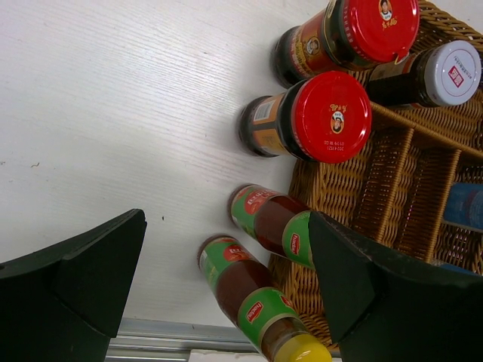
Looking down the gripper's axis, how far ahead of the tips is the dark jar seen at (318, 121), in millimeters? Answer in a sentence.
Depth-wise, along the approach, the dark jar seen at (318, 121) lies in front of the fingers by 84 millimeters.
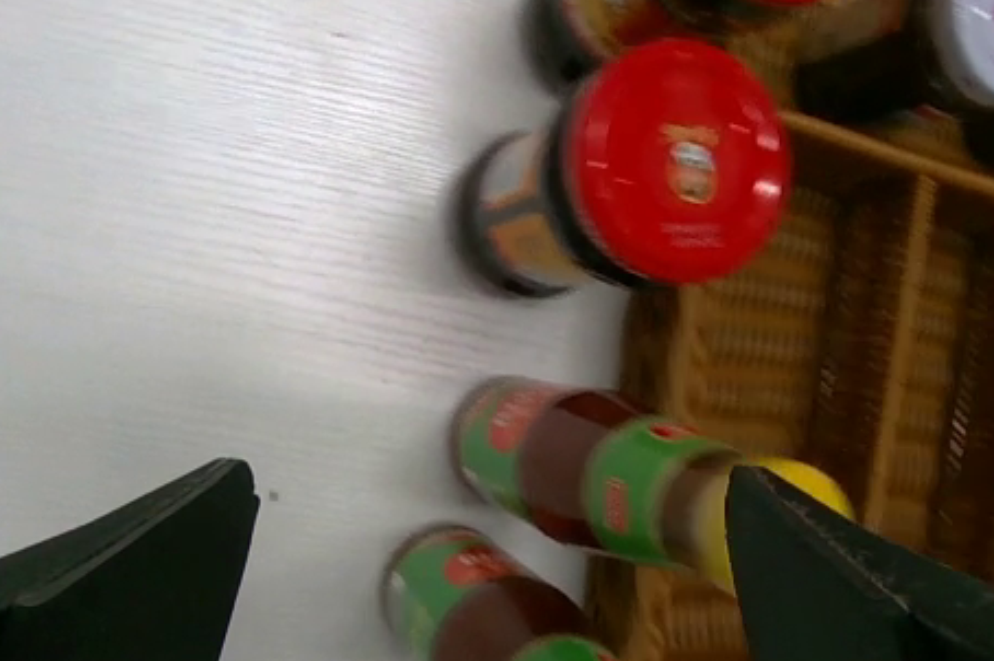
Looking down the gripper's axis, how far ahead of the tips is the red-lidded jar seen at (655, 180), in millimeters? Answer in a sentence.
Depth-wise, along the approach, the red-lidded jar seen at (655, 180) lies in front of the fingers by 106 millimeters.
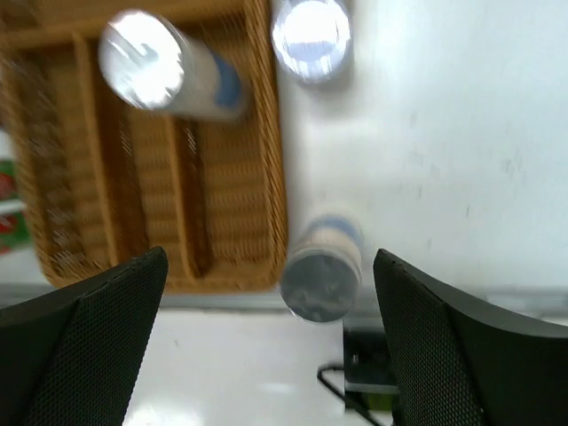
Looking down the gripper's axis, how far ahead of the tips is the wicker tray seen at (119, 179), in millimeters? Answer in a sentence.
Depth-wise, along the approach, the wicker tray seen at (119, 179) lies in front of the fingers by 194 millimeters.
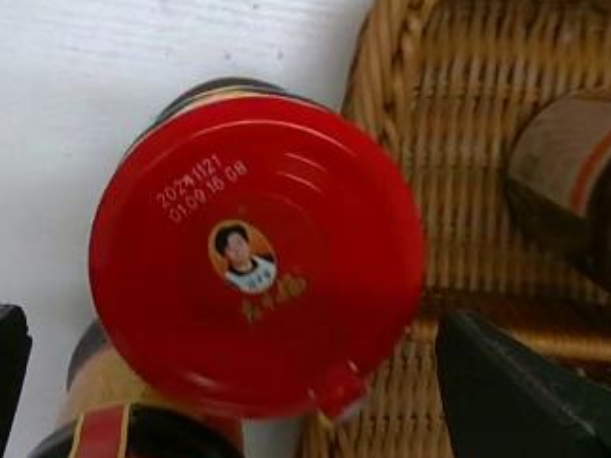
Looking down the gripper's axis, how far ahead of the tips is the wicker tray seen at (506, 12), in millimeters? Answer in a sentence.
Depth-wise, along the approach, the wicker tray seen at (506, 12) lies in front of the fingers by 144 millimeters.
